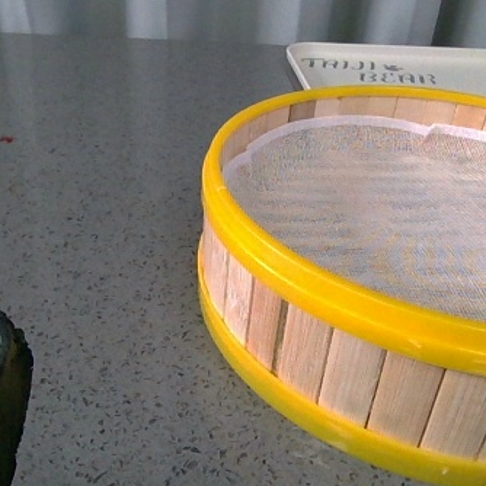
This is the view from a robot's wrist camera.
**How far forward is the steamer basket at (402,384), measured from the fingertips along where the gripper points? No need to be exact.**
Around 0.06 metres forward.

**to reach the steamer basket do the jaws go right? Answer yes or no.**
Yes

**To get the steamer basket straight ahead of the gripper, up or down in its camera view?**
That's a move down.

